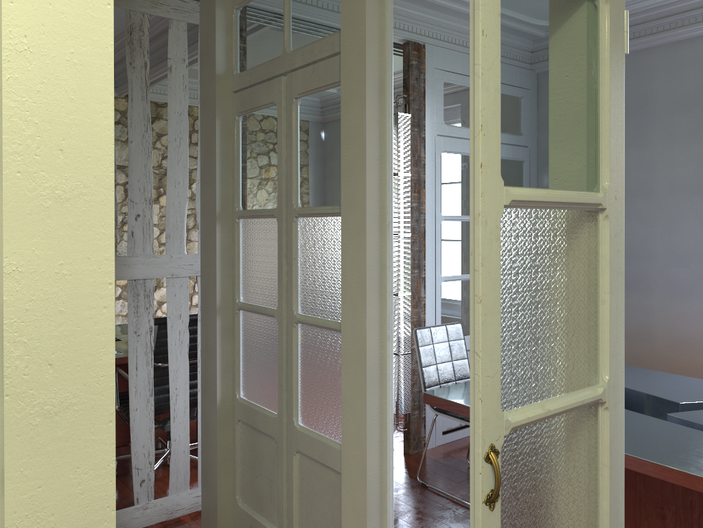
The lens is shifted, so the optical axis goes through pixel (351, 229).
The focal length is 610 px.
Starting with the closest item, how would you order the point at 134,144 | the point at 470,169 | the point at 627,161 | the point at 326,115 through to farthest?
1. the point at 470,169
2. the point at 326,115
3. the point at 134,144
4. the point at 627,161

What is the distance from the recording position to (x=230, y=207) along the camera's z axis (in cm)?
290

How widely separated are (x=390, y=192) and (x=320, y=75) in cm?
59

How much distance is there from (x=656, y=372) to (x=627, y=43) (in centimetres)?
284

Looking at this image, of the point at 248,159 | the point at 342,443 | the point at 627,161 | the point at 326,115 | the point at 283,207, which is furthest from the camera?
the point at 627,161

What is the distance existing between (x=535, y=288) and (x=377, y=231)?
0.85 m

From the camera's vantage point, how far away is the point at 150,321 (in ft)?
10.2

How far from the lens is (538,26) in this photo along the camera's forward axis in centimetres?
123

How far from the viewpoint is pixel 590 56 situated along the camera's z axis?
1342 millimetres

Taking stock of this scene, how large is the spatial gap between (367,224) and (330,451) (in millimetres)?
909

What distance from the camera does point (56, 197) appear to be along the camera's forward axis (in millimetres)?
585

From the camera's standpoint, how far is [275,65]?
8.47 feet

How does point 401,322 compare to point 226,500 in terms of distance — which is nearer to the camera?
point 226,500

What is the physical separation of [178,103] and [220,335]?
123 centimetres

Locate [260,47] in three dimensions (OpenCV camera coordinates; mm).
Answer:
(-405, -811, 2709)

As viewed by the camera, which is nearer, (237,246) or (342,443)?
(342,443)

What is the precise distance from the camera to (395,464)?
3.94m

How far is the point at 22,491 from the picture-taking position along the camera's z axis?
0.57 meters

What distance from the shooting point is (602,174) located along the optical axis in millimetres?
1367

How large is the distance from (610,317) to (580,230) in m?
0.22

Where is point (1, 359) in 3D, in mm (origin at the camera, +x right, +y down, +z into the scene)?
(-329, 121, 570)

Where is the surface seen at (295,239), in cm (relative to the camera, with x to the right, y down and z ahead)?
(-23, 4, 248)

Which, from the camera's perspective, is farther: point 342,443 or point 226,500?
point 226,500
